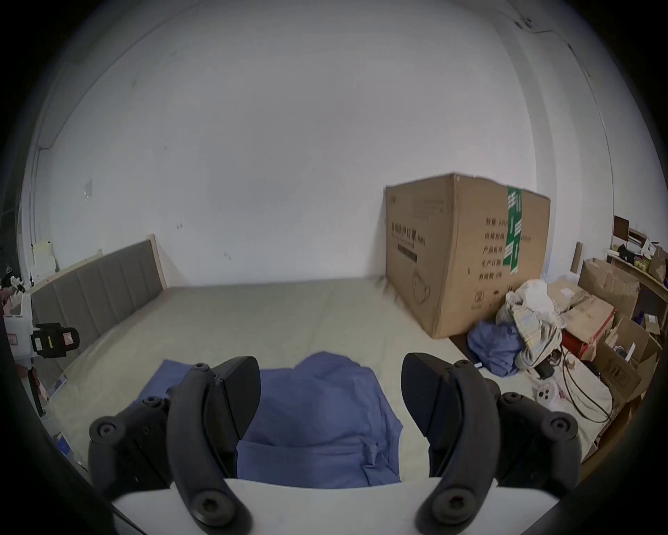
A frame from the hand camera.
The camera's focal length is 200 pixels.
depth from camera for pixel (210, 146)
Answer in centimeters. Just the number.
85.6
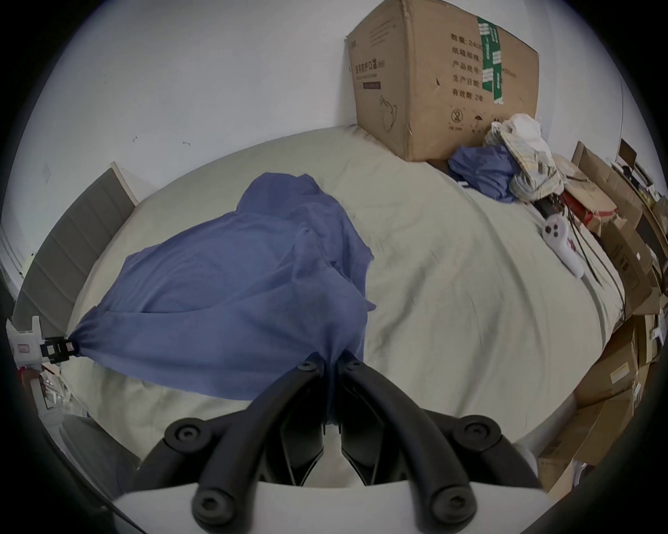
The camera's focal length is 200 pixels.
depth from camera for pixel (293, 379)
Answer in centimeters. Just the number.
7.6
